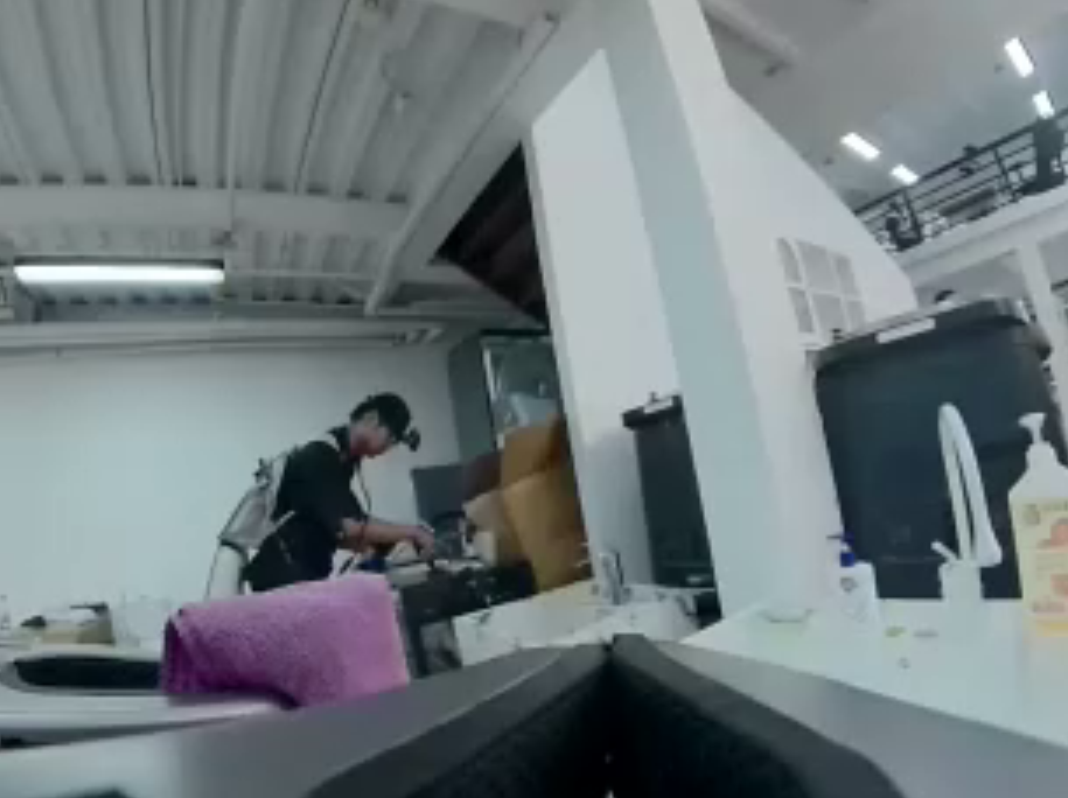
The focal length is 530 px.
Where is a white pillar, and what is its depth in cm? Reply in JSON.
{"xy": [747, 376], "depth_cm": 111.1}
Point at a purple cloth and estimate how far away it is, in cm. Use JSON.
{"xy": [309, 642], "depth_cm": 13.5}
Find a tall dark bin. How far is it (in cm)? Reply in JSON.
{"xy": [887, 383], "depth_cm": 116.0}
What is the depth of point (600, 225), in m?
2.298
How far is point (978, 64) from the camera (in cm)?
464.8
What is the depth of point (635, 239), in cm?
236.2
